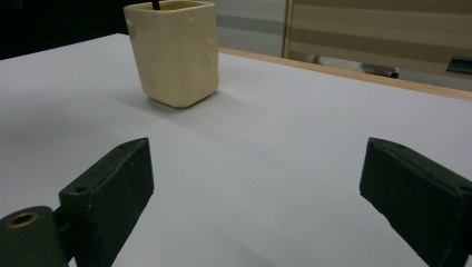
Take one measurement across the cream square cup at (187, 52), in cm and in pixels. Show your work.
True size: about 9.6 cm
Edges: (135, 56), (217, 51)
Size in pixels = sqrt((217 - 135)^2 + (56 - 51)^2) = 82 px
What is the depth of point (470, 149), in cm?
22.3
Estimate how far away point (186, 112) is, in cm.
28.8
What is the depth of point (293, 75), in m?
0.380
